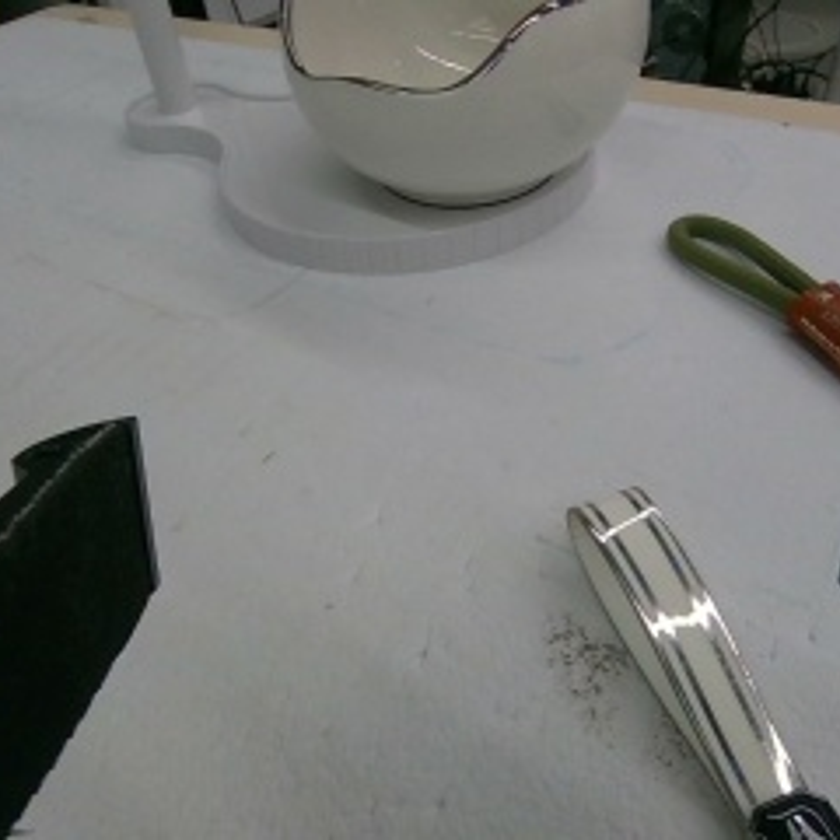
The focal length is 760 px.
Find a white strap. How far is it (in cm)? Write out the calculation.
Pixel: (680, 656)
Edge pixels: (661, 703), (737, 659)
Apparent span = sqrt((737 - 661)**2 + (703 - 659)**2) = 88 px
Real span ~ 1.8 cm
Depth = focal length * real span / apparent span = 760 * 1.8 / 88 = 15.5 cm
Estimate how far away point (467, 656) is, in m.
0.17
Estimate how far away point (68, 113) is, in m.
0.45
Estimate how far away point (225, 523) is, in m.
0.21
